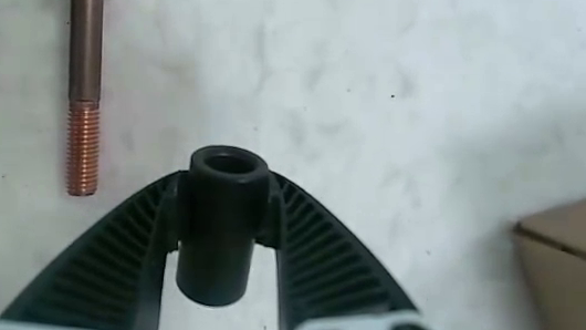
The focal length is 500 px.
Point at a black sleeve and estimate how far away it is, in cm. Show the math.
Location: (225, 233)
Opposite edges: (228, 146), (228, 305)
Size in pixels = 305 - 146 = 159 px
True size ≈ 4.0 cm
Distance = focal length × true size / size in pixels = 500 × 4.0 / 159 = 12.6 cm
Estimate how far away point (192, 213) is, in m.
0.119
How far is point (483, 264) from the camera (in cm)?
15.6
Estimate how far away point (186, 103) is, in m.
0.157
